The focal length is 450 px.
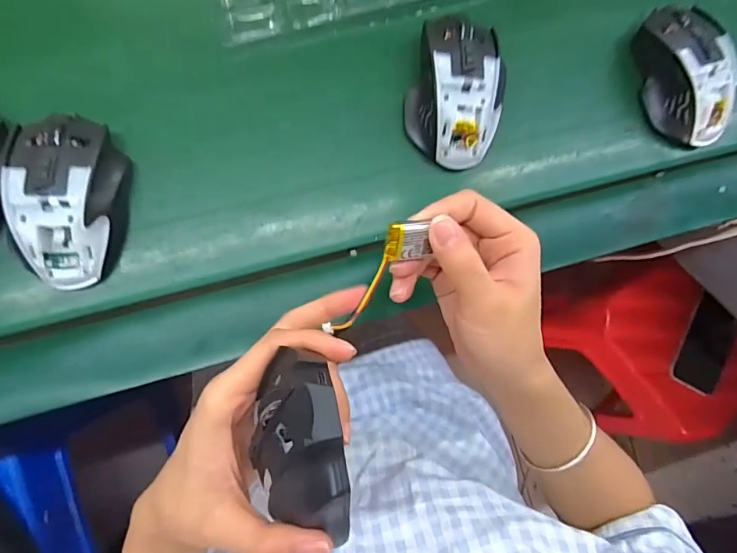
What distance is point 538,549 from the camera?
0.258 metres

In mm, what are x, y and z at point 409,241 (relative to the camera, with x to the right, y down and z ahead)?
(20, -17, 231)

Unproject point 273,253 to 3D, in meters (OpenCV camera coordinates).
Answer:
(-0.072, -0.017, 0.341)

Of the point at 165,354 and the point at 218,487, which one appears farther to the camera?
the point at 165,354

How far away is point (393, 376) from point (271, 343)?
0.291m

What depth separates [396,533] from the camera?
0.937 ft

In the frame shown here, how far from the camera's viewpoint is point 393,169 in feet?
1.207

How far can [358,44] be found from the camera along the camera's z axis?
363 millimetres

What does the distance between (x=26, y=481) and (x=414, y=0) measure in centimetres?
62.5

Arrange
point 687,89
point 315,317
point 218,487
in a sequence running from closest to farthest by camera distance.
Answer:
1. point 218,487
2. point 315,317
3. point 687,89

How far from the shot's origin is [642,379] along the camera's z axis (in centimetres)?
73.2

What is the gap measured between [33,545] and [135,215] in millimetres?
396

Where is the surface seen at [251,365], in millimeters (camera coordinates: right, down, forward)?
(-57, 43, 218)

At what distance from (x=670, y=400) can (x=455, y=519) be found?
0.611m

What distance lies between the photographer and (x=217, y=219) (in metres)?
0.340

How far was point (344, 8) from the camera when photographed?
1.193 ft

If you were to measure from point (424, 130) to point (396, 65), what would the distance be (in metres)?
0.061

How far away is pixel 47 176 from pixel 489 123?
0.309 meters

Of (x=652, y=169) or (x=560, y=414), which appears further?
(x=652, y=169)

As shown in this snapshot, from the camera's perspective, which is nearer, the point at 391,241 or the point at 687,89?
the point at 391,241

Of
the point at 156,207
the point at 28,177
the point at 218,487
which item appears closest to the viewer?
the point at 218,487

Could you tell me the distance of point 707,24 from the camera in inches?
15.09

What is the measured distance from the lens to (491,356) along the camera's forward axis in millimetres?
249
